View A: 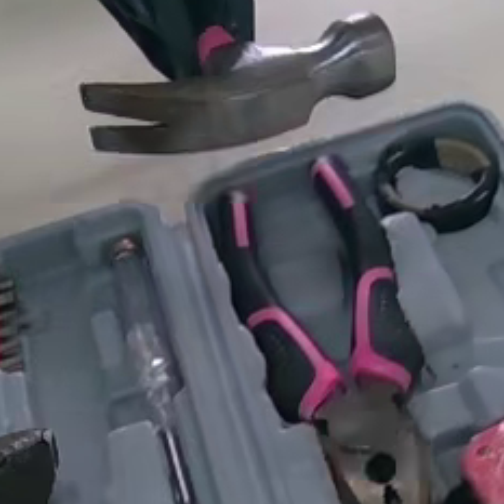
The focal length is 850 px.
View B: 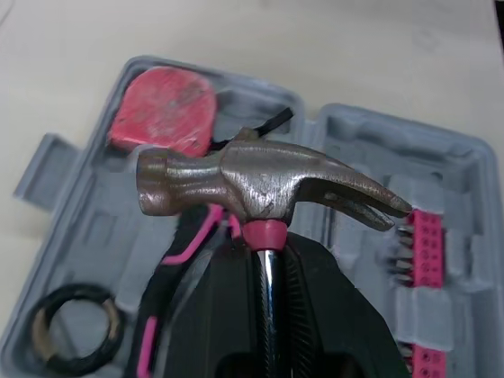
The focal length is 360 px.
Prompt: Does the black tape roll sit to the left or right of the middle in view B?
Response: left

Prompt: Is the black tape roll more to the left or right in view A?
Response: right

